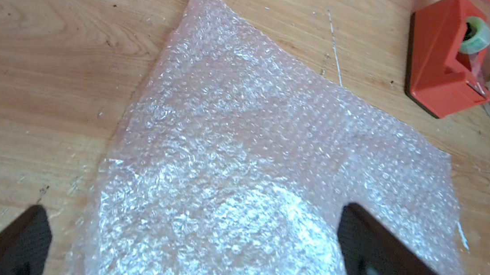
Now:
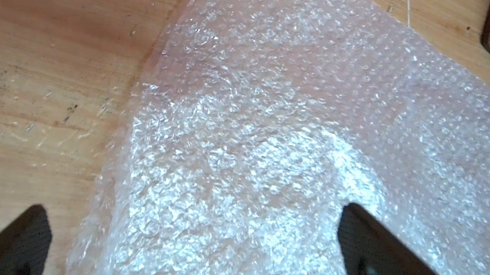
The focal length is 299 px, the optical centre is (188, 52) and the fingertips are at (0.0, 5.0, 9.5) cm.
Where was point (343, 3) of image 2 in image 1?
[281, 71]
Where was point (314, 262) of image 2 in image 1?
out of view
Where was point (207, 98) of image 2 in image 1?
[168, 167]
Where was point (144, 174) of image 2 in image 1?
[112, 246]
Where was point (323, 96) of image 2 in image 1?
[271, 154]
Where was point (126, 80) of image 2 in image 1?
[94, 157]
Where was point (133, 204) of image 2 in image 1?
out of view
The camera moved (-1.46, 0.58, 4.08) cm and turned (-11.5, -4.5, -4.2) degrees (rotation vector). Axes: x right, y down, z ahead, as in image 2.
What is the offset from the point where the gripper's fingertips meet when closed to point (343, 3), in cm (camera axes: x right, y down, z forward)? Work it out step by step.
In image 1: (281, 71)
Lens distortion: small
Corrected for the turn = (281, 71) rotated by (11.5, 4.5, 4.2) degrees = (309, 18)
Parallax in x = 309 - 343 = -34 px
Pixels from centre = 309 - 188 = 121 px
Depth = (focal length * move right - pixels from centre * move ahead) / parallax = (299 * (-1.46) - 121 * 4.08) / (-34) = (-436.54 - 493.68) / (-34) = -930.22 / (-34) = 27.4 cm
Right of the camera: about 14.1 cm
Down from the camera: about -4.2 cm
Offset = (right, down, depth) - fingertips = (14.1, -4.2, 27.4) - (0.0, 5.0, 9.5) = (14.1, -9.2, 17.9) cm
Between the fingers? no
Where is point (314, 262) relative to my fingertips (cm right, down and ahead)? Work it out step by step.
In image 1: out of view, so can't triangulate
Depth: about 22.8 cm
Right of the camera: about 9.6 cm
Down from the camera: about 15.1 cm
Offset = (right, down, depth) - fingertips = (9.6, 15.1, 22.8) - (0.0, 5.0, 9.5) = (9.6, 10.1, 13.3) cm
Between the fingers? no
